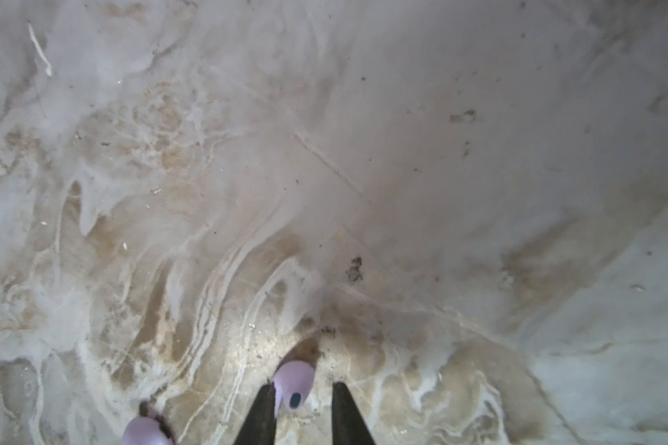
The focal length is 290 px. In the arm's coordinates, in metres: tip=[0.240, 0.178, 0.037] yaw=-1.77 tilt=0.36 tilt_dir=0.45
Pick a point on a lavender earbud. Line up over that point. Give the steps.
Lavender earbud: pixel (145, 436)
Where the gripper would land: (314, 355)
Error right in the image ~ -0.074 m
Error up in the image ~ -0.041 m
Image right, in the arm's axes = (cos(yaw), sin(yaw)) = (cos(-1.77), sin(-1.77)) = (-0.198, -0.980)
Image up, in the arm's axes = (-sin(yaw), cos(yaw)) = (0.980, -0.198)
Move = error right * image right + error up * image up = -0.074 * (-0.198, -0.980) + (-0.041) * (0.980, -0.198) = (-0.026, 0.081) m
Target = tip + move = (0.240, 0.178) + (-0.026, 0.081) = (0.214, 0.259) m
Length of the move = sqrt((-0.026)**2 + 0.081**2) = 0.085 m
Already lined up (within 0.02 m)? 0.085 >= 0.02, so no
